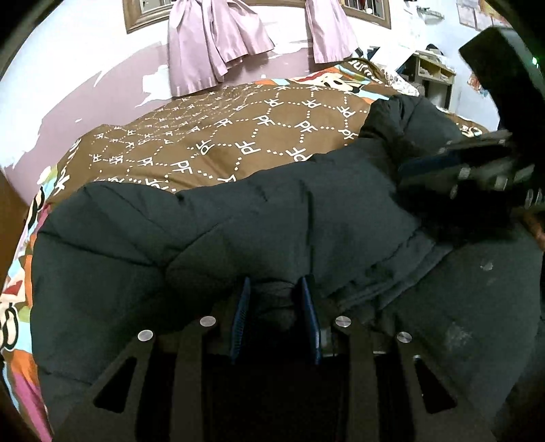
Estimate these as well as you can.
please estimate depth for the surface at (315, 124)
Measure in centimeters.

About 30.2 cm.

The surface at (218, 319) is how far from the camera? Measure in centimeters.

About 7.9 cm.

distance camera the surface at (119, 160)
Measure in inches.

About 10.4 in.

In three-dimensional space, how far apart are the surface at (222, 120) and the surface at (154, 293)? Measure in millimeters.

About 328 mm.

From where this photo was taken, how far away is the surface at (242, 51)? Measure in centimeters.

About 62.4 cm.

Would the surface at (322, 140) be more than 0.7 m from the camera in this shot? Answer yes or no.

No.

